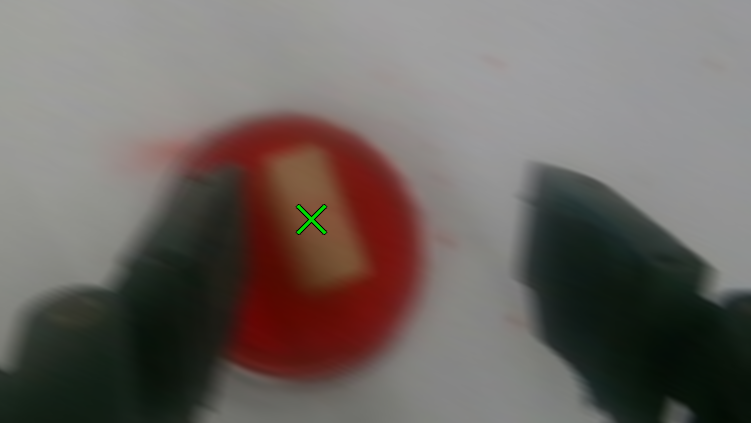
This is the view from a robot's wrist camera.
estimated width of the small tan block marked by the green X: 1.7 cm
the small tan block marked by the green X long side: 3.4 cm
